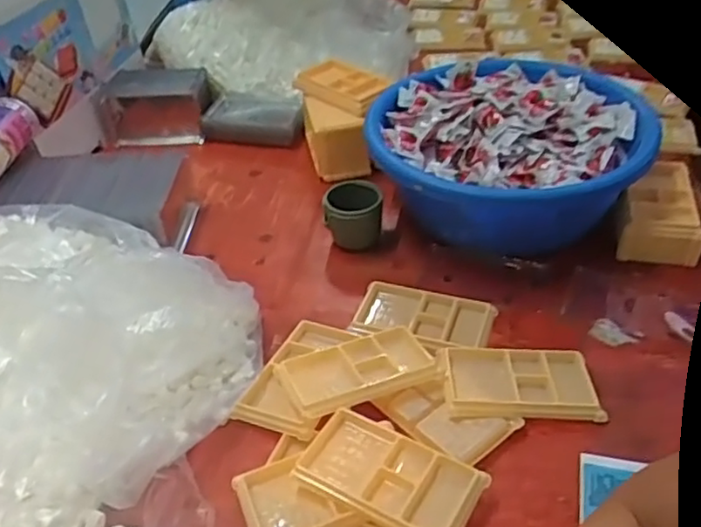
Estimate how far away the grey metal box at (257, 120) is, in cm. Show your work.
Endpoints: (202, 116), (301, 126)
Actual size ~ 15.1 cm
Apparent size = sqrt((301 - 202)**2 + (126 - 116)**2) = 100 px
Focal length ~ 680 px
Distance from the camera = focal length * actual size / apparent size = 680 * 15.1 / 100 = 102.7 cm
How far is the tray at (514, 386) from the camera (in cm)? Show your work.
Endpoints: (444, 383), (595, 389)
Actual size ~ 13.6 cm
Apparent size = sqrt((595 - 444)**2 + (389 - 383)**2) = 151 px
Distance from the camera = focal length * actual size / apparent size = 680 * 13.6 / 151 = 61.2 cm
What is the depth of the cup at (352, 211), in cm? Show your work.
Endpoints: (352, 180), (352, 251)
Actual size ~ 8.3 cm
Apparent size = 251 - 180 = 71 px
Distance from the camera = focal length * actual size / apparent size = 680 * 8.3 / 71 = 79.5 cm
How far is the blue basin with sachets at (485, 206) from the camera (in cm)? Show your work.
Endpoints: (366, 145), (661, 145)
Actual size ~ 35.2 cm
Apparent size = 661 - 366 = 295 px
Distance from the camera = focal length * actual size / apparent size = 680 * 35.2 / 295 = 81.1 cm
